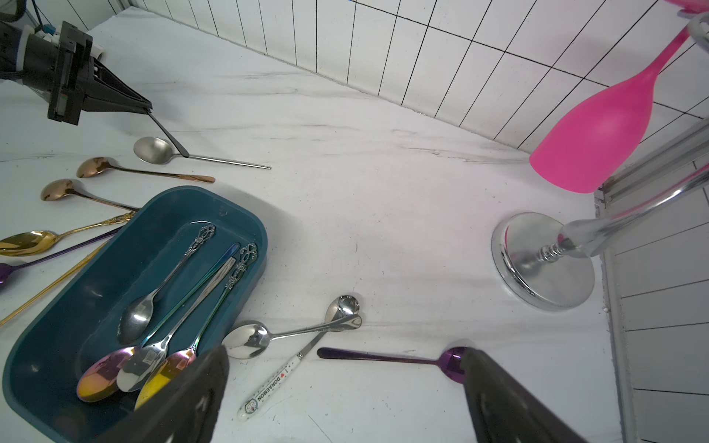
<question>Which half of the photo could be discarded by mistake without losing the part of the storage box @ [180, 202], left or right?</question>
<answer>right</answer>
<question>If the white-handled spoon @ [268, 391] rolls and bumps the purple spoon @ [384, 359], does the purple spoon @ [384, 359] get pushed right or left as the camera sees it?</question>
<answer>right</answer>
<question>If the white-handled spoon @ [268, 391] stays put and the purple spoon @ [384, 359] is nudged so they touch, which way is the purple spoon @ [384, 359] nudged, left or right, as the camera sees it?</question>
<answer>left</answer>
